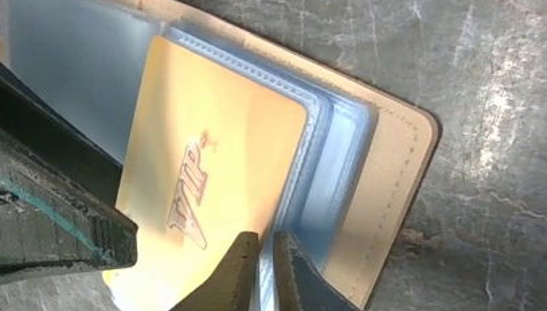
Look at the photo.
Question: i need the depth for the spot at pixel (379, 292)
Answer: 14.4 centimetres

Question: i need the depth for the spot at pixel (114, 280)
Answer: 19.6 centimetres

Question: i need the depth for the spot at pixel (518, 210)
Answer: 12.0 centimetres

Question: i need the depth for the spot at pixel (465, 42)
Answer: 12.3 centimetres

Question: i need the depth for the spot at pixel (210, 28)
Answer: 16.9 centimetres

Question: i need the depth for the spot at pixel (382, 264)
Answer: 14.1 centimetres

